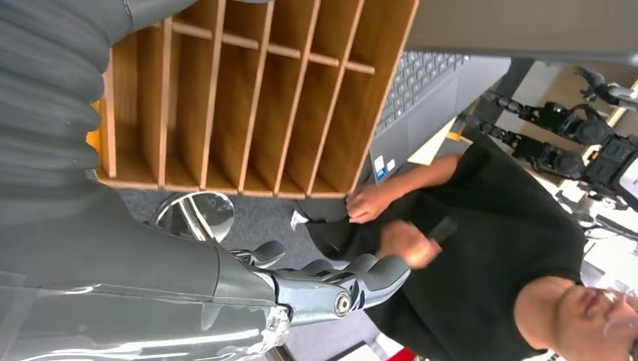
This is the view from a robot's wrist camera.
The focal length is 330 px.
depth of the surface at (563,243)
(in cm)
=> 61.8 cm
Report the depth value at the surface at (514,233). (in cm)
=> 65.6 cm
How much distance lies between the surface at (563,243) and the surface at (485,346), point to point in cm?
=> 24.9 cm
Quick one: depth of the surface at (485,346) in cm?
=> 61.2 cm
